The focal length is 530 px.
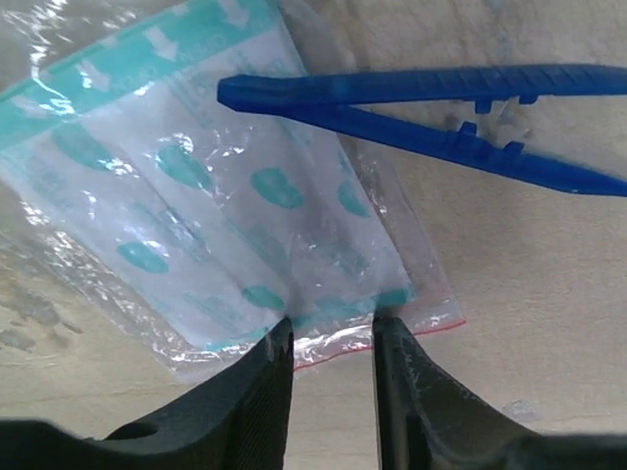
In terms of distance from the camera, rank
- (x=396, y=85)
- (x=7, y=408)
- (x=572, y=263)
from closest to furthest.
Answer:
(x=396, y=85) < (x=572, y=263) < (x=7, y=408)

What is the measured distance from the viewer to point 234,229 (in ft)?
0.406

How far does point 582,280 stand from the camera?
0.433 ft

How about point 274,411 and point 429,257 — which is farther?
point 429,257

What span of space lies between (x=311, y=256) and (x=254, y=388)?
43 millimetres

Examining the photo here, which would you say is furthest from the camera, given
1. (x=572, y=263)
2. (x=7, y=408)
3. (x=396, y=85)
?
(x=7, y=408)

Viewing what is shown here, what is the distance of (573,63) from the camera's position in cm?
9.6

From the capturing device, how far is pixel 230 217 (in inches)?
4.76

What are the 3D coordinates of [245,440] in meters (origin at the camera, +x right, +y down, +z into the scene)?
(-0.010, 0.030, 0.078)

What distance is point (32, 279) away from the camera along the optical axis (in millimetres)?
147

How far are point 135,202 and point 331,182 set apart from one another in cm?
4.3

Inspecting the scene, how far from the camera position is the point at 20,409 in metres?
0.190

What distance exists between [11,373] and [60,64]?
0.120 meters

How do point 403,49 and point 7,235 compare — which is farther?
point 7,235

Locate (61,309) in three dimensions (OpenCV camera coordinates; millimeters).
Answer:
(-70, 21, 154)

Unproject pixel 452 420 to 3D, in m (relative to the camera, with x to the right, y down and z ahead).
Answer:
(0.021, 0.027, 0.076)

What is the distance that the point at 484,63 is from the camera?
9.7cm

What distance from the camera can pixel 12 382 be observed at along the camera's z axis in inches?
7.09

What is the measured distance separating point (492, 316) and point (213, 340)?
0.079 meters

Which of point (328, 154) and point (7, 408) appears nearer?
point (328, 154)

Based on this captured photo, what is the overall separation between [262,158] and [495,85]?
0.158 feet

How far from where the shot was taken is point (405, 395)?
8.9 cm

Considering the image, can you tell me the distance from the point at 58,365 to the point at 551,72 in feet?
0.533
